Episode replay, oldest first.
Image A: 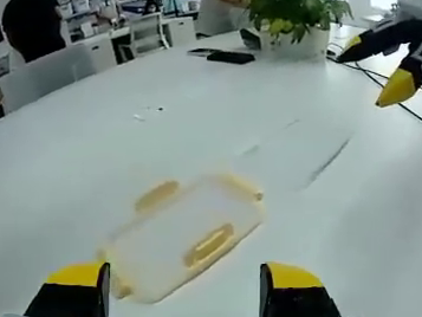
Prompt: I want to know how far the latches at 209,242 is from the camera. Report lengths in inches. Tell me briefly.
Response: About 9 inches.

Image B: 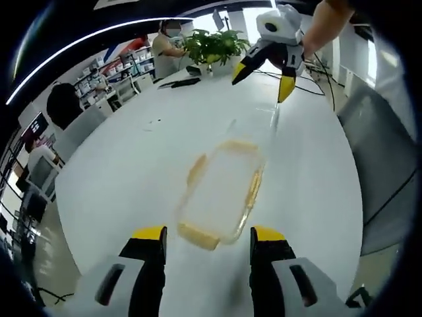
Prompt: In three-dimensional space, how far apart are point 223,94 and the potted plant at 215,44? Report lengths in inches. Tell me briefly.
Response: Straight line: 15 inches.

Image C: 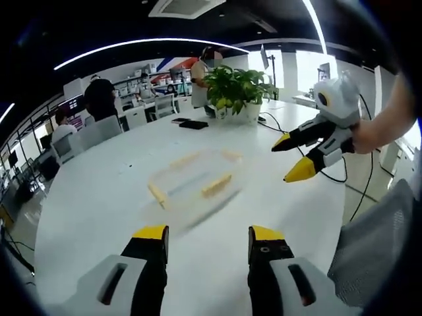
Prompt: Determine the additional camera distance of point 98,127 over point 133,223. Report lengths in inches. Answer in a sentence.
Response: The gap is 21 inches.

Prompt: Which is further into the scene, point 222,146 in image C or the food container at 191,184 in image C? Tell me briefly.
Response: Point 222,146 in image C.

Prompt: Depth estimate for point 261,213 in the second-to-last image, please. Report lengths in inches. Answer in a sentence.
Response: I'd say 7 inches.

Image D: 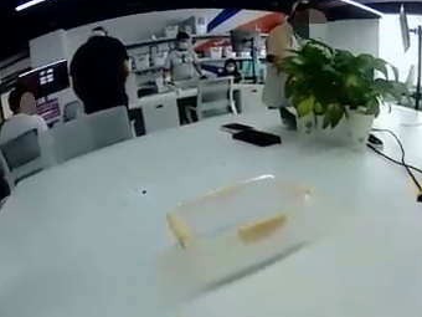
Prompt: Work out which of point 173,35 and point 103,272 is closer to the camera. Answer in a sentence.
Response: Point 103,272 sits closer.

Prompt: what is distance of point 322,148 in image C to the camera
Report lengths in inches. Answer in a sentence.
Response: I'd estimate 6 inches.

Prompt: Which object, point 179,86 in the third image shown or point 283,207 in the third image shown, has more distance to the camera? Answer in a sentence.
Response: Point 179,86 in the third image shown is further away.

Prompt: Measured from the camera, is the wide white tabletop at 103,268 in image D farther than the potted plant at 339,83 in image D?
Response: No

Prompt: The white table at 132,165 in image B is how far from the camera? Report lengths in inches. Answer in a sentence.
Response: I'd say 12 inches.

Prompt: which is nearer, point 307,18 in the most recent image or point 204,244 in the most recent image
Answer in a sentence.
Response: Point 204,244 in the most recent image is closer to the camera.

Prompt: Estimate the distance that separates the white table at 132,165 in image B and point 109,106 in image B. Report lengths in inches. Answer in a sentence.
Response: The distance is about 106 inches.

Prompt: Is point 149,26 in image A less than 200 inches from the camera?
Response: Yes

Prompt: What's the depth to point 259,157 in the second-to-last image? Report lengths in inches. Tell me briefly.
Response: 16 inches.

